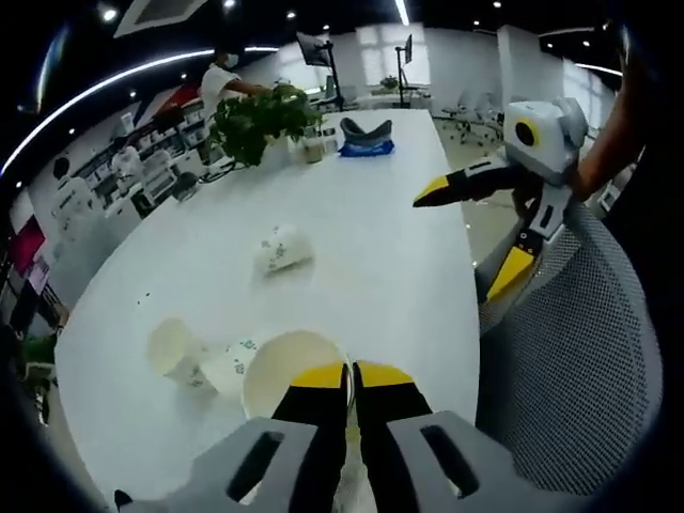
need width of the white paper cup at (285, 248)
Measure in m. Format: JSON
Answer: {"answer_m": 0.081}
Depth reading at the white paper cup at (285, 248), in m? Format: JSON
Answer: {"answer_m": 0.315}
Say the depth of the potted plant at (250, 123). Measure in m. Format: JSON
Answer: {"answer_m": 0.527}
